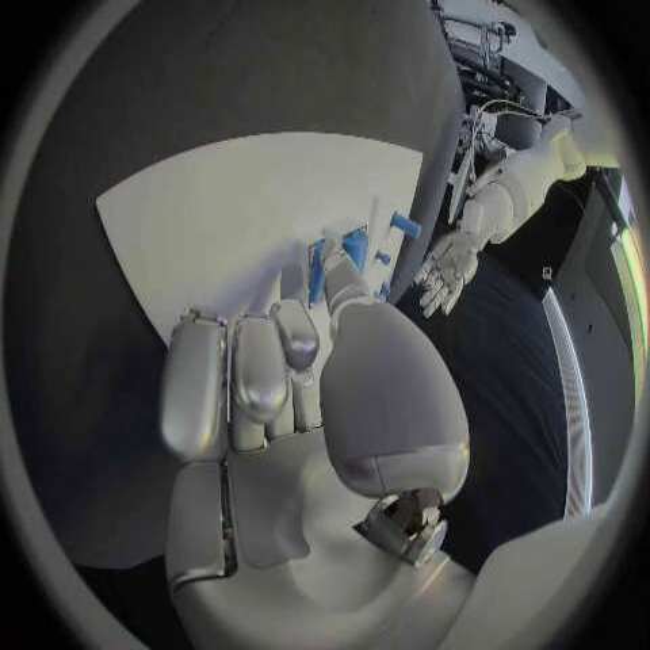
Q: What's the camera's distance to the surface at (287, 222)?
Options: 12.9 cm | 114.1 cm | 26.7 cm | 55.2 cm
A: 12.9 cm
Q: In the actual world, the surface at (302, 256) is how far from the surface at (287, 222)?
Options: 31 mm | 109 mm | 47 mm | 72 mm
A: 31 mm
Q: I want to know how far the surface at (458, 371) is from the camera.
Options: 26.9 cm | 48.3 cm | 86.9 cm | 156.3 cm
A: 86.9 cm
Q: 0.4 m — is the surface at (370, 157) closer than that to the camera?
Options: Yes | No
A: Yes
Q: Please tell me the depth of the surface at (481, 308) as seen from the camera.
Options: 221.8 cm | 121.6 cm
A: 121.6 cm
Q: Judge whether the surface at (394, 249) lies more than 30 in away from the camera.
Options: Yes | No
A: No
